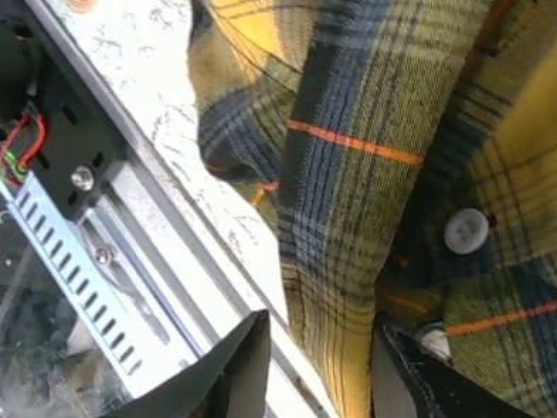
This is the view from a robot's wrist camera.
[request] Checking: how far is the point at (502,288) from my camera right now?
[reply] I'd estimate 143 millimetres.
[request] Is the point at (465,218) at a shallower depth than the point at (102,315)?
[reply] Yes
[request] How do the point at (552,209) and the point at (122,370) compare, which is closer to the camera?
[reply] Going with the point at (552,209).
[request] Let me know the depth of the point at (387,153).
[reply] 120 millimetres from the camera.
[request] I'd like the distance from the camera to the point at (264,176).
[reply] I'd estimate 163 millimetres.
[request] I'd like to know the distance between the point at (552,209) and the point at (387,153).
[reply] Close to 46 millimetres.
